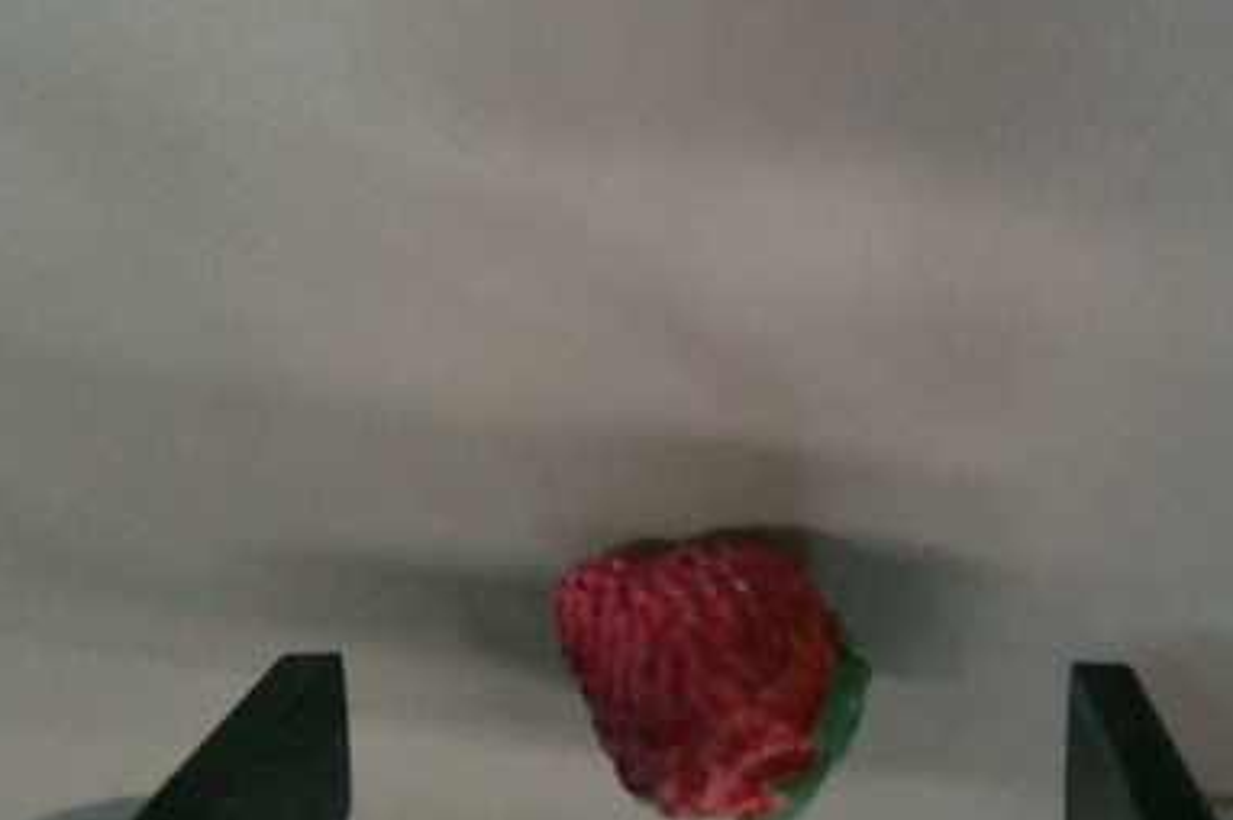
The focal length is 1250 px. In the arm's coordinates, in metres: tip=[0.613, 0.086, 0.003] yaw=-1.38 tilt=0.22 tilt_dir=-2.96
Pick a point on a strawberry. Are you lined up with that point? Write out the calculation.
Strawberry: at (708, 676)
Going straight down, the gripper lands at: (719, 689)
Gap right in the image ~ 0.000 m
Gap up in the image ~ 0.016 m
Image right, in the arm's axes = (cos(yaw), sin(yaw)) = (cos(-1.38), sin(-1.38)) = (0.190, -0.982)
Image up, in the arm's axes = (-sin(yaw), cos(yaw)) = (0.982, 0.190)
Move = gap right * image right + gap up * image up = 0.000 * (0.190, -0.982) + 0.016 * (0.982, 0.190) = (0.016, 0.003) m
Target = tip + move = (0.613, 0.086) + (0.016, 0.003) = (0.629, 0.089) m
Length of the move = sqrt(0.016**2 + 0.003**2) = 0.016 m
Lined up (within 0.02 m)? 0.016 < 0.02, so yes
